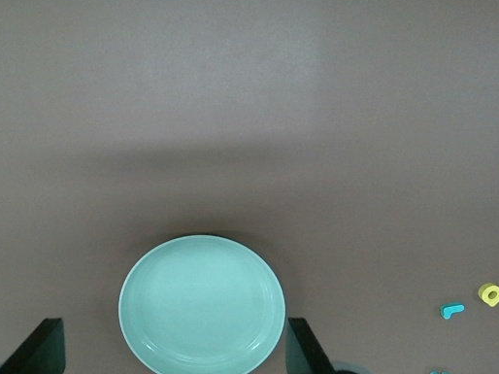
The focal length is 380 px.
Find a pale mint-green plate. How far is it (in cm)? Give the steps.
Pixel: (202, 305)
Edge pixels: (145, 254), (256, 365)
Apparent size = √((256 − 145)² + (365 − 254)²) = 157 px
Real size ≈ 19.5 cm
Distance from the camera = focal length × real size ÷ apparent size = 380 × 19.5 ÷ 157 = 47.2 cm
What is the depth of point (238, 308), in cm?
46.6
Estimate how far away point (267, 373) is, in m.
0.492
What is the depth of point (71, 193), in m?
0.445
